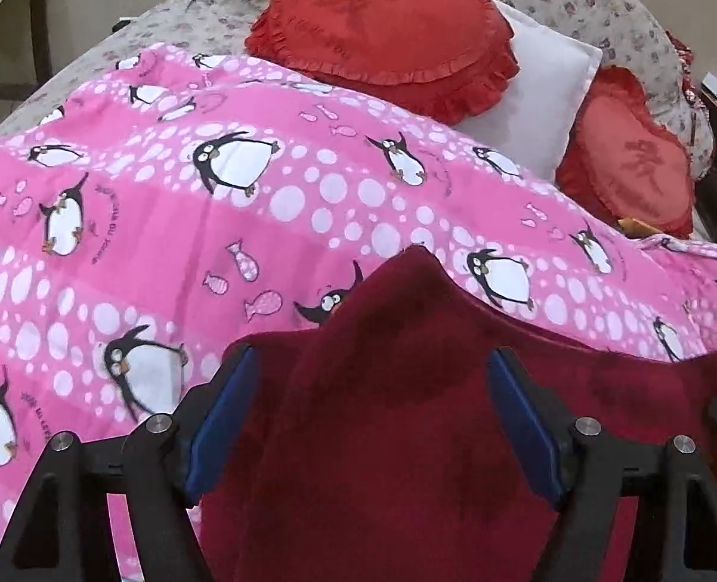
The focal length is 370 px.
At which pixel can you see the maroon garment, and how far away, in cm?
(389, 409), 16.2 cm

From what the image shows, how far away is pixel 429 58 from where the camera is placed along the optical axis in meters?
0.42

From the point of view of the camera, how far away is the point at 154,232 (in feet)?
0.59

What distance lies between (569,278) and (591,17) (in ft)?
2.23

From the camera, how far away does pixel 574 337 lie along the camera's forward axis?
21.8 centimetres

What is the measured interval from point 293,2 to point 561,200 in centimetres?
48.7

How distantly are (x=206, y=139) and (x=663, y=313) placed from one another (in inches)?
16.44

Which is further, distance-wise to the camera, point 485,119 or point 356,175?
point 485,119

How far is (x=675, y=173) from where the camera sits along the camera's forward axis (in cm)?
55.6

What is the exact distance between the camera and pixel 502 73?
0.45 m

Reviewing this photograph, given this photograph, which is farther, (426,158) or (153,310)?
(426,158)

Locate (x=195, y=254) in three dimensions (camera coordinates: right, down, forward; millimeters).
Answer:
(-86, -18, 181)

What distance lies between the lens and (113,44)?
0.40 metres

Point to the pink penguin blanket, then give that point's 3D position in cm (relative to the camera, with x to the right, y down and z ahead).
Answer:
(138,206), at (-12.9, -4.7, 18.3)

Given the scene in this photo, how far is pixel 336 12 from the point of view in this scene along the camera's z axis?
0.42 m

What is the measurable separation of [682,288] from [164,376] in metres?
0.59

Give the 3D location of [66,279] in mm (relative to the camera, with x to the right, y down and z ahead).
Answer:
(-169, -3, 163)

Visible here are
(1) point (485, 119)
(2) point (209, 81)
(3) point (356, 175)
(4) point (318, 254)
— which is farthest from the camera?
(1) point (485, 119)

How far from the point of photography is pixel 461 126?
1.638 feet
